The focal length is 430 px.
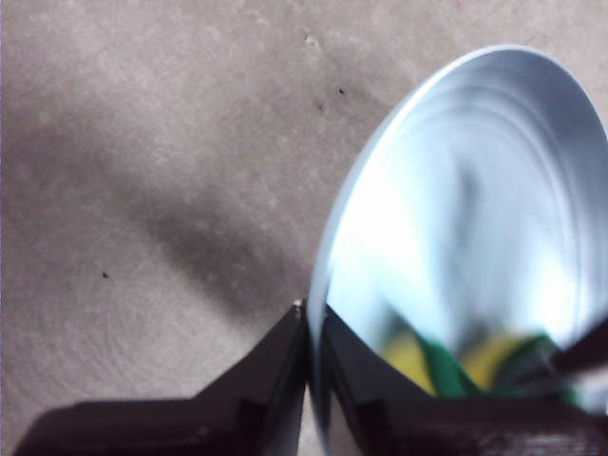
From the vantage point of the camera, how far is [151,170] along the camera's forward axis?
286mm

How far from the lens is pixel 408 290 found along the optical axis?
0.550ft

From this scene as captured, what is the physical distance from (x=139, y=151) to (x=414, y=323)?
0.21 metres

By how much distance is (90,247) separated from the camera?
26.4 cm

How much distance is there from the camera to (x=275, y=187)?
1.025 feet

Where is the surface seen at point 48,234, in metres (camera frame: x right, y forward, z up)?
(-0.157, 0.260, -0.003)

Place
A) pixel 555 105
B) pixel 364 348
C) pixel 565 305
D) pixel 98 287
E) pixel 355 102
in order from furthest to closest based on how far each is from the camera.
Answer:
pixel 355 102 → pixel 98 287 → pixel 565 305 → pixel 555 105 → pixel 364 348

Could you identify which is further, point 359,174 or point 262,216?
point 262,216

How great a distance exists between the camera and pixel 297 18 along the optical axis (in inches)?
13.78

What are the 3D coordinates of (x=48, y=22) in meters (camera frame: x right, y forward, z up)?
(-0.175, 0.288, 0.138)

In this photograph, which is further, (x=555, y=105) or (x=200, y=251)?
(x=200, y=251)

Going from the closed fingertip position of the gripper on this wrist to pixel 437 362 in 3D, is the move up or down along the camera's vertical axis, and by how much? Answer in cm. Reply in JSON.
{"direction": "down", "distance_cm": 2.6}

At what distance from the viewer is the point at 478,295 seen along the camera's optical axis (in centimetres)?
18.8

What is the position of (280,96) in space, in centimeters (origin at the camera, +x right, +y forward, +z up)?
(-2.3, 33.0, 10.1)

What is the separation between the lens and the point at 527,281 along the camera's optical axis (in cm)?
20.2

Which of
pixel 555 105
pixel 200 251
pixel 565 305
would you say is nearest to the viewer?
pixel 555 105

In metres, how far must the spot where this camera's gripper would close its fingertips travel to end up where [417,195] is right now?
0.07

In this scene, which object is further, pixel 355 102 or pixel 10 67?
pixel 355 102

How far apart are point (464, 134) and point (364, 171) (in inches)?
2.60

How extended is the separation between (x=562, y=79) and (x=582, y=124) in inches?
1.10

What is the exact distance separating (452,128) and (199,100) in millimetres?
202

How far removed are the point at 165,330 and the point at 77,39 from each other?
20.3 cm

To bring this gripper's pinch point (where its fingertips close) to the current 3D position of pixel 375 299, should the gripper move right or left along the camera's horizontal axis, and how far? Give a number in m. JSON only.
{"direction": "right", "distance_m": 0.023}

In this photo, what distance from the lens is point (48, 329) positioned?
0.816ft

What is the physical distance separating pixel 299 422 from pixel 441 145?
11.3 centimetres

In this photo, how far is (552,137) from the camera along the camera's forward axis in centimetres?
19.5

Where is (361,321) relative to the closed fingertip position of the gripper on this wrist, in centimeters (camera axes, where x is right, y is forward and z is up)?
(1.8, 1.9, -0.6)
